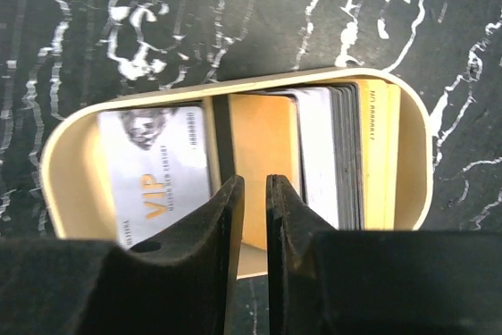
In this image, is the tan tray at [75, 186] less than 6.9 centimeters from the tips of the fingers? no
